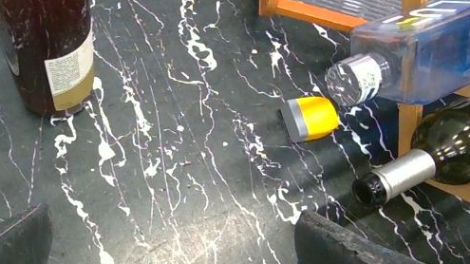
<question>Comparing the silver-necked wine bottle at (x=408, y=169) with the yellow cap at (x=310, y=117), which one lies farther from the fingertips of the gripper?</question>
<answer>The yellow cap</answer>
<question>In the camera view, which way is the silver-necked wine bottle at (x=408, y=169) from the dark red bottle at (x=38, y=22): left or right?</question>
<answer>Right</answer>
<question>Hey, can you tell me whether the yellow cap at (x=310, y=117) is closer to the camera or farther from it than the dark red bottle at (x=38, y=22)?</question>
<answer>Farther</answer>
